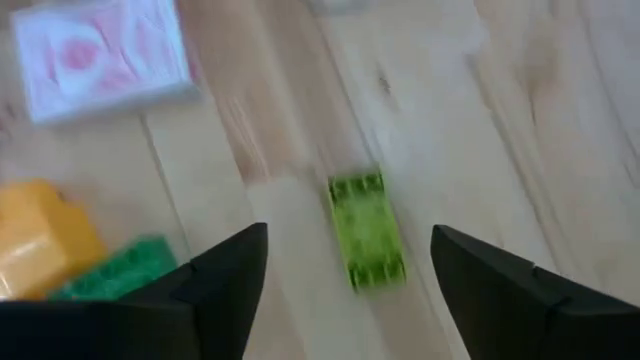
Numbering them 1 and 2 from the left in this photo, which gets number 1, the small light-green brick located at (367, 232) or the yellow brick located at (40, 235)?
=> the yellow brick
Which of the two gets the smaller horizontal pixel coordinate, the small light-green brick located at (367, 232) or the white-and-red card located at (101, 54)?
=> the white-and-red card
From the middle of the image, which direction, right or left, should a sideways sweep go so that it reaches the border having never met the yellow brick located at (40, 235)?
=> right
